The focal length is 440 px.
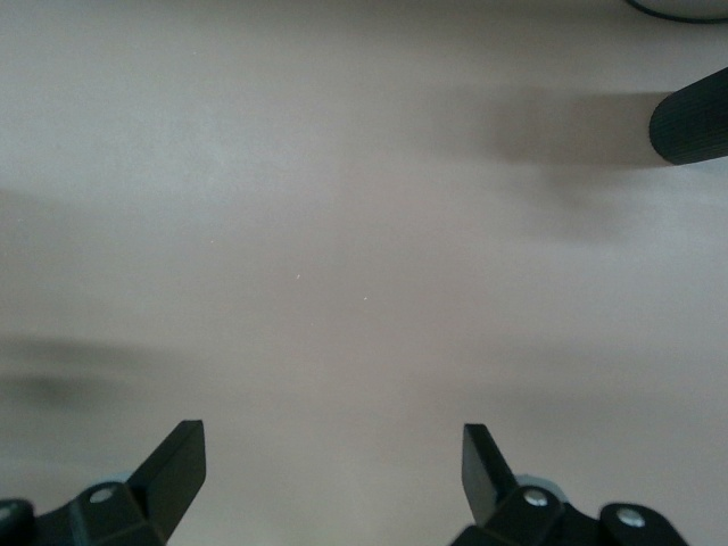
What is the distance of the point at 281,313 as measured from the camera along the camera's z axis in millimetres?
627

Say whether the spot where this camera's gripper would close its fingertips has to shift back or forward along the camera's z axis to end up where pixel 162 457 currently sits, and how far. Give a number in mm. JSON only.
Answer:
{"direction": "back", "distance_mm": 41}

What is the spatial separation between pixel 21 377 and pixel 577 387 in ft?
2.69

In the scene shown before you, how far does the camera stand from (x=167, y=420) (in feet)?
2.14

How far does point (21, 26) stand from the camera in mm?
598

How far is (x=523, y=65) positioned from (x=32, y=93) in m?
0.67

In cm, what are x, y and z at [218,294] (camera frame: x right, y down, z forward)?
(-21.1, 2.8, 62.8)

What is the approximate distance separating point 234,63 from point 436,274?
39.7 centimetres

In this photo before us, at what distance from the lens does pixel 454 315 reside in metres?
0.62

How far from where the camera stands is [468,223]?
60.2cm

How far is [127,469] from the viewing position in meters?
0.67

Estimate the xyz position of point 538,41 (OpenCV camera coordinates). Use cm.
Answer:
(22.5, -30.5, 57.1)

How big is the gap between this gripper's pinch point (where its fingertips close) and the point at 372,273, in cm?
45.6

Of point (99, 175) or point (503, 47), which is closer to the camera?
point (503, 47)

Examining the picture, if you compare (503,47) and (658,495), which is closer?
(503,47)

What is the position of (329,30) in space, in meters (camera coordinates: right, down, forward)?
(-0.050, -0.325, 0.581)

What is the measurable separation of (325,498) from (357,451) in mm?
91

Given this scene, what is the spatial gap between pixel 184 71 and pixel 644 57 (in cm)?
61.0

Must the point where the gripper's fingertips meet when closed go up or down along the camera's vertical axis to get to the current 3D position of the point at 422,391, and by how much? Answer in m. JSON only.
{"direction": "down", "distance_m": 0.108}

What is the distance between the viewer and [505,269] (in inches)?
23.88

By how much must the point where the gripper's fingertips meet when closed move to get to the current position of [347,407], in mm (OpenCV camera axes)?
(-17, 133, 475)

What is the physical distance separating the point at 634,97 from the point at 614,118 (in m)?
0.04

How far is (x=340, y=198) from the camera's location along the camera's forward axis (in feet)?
1.99

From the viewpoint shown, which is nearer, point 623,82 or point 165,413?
point 623,82

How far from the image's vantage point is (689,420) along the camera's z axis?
62.0 cm
